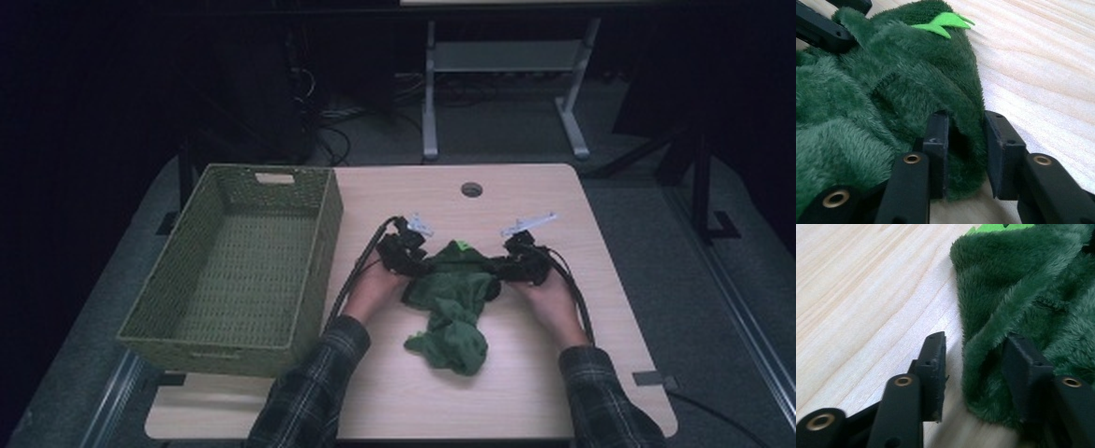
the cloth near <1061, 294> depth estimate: 0.101 meters
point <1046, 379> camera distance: 0.067 meters
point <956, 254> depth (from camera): 0.107 meters
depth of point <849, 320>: 0.131 meters
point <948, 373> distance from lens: 0.114 meters
